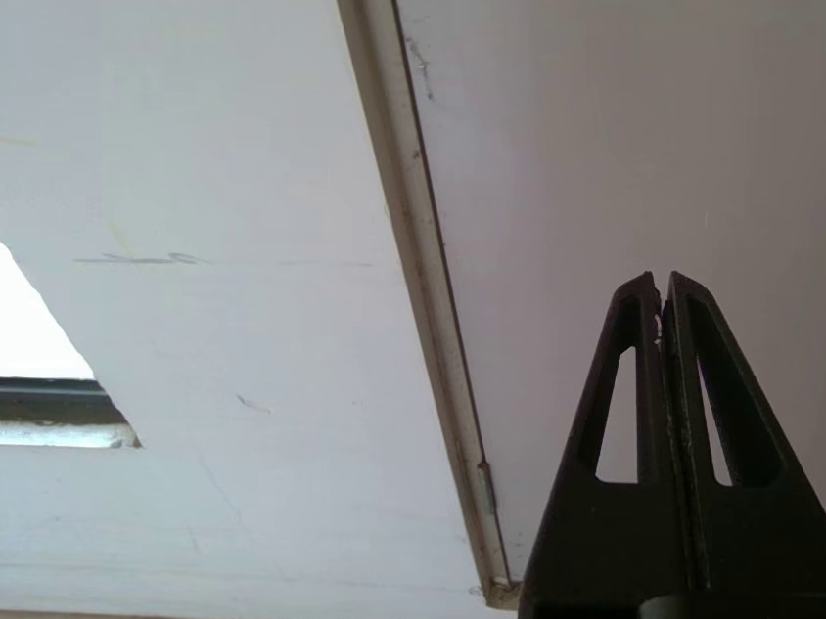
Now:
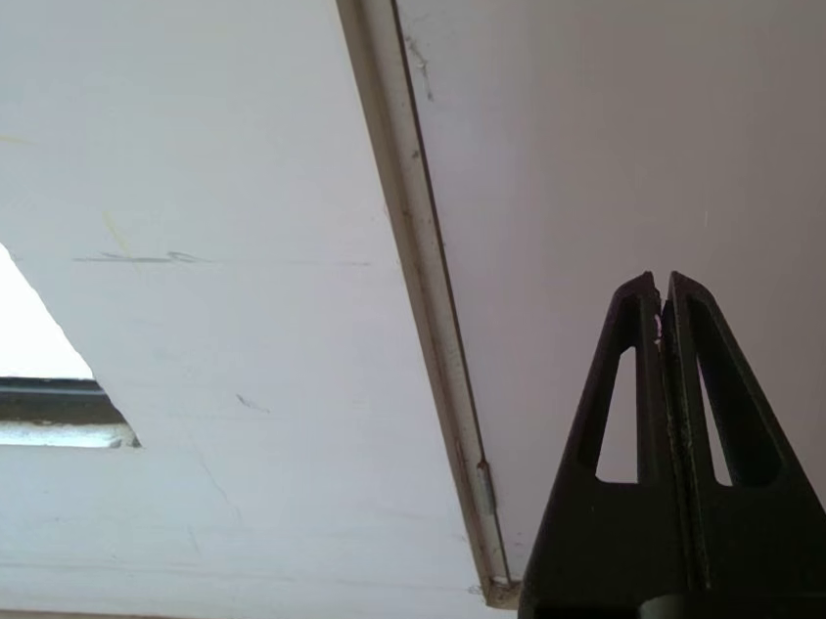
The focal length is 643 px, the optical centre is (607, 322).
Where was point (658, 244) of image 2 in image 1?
[656, 245]
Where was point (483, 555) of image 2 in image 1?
[484, 556]
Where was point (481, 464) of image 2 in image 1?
[482, 464]
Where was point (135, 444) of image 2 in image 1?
[136, 444]
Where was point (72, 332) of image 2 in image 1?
[74, 333]
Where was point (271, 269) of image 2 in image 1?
[272, 269]
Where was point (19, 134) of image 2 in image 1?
[20, 135]
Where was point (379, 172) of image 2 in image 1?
[379, 173]
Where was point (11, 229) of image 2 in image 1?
[12, 229]
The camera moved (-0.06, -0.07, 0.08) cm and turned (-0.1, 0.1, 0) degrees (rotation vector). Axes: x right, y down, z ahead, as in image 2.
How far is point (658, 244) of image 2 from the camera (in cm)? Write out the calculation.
In image 1: (656, 245)
Lens distortion: small
Corrected for the turn = (656, 245) rotated by (0.1, -0.1, 0) degrees = (655, 244)
Parallax in x = 655 - 658 = -3 px, too small to triangulate
Depth by eye ≈ 61.8 cm
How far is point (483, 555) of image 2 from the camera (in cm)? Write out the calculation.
In image 1: (484, 556)
Lens distortion: small
Corrected for the turn = (484, 556) rotated by (0.1, -0.1, 0) degrees = (483, 555)
Parallax in x = 483 - 483 = 0 px, too small to triangulate
Depth by eye ≈ 96.9 cm
